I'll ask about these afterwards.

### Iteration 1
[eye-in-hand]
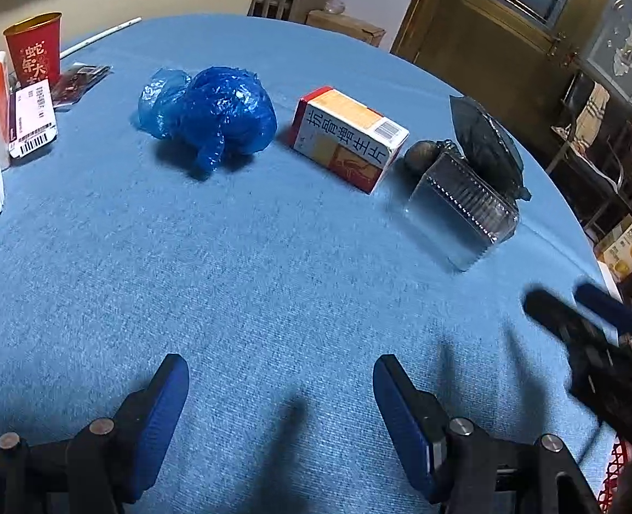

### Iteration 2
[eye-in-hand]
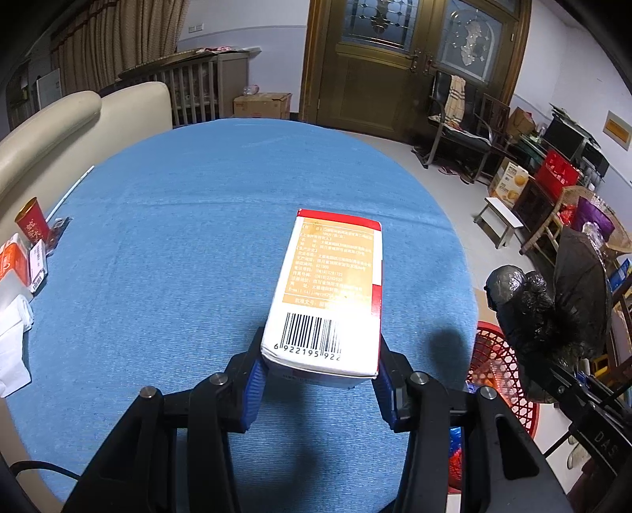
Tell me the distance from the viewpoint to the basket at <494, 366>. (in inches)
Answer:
11.8 inches
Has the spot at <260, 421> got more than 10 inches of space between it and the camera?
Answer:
no
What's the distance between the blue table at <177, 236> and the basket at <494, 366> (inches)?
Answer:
20.2 inches
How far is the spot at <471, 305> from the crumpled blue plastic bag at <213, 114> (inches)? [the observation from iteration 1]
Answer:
8.5 inches
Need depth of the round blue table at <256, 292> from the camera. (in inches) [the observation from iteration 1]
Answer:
7.1 inches
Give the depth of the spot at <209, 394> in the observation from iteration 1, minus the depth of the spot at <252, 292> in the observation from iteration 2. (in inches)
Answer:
-3.5 inches
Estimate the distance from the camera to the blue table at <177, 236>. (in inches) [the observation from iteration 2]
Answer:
10.5 inches
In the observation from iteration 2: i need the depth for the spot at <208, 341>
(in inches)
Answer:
7.6 inches
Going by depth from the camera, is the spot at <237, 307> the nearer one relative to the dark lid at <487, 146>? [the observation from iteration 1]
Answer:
yes
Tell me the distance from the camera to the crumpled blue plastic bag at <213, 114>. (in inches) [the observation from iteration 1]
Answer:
7.5 inches
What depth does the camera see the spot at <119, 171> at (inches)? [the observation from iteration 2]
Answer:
14.9 inches
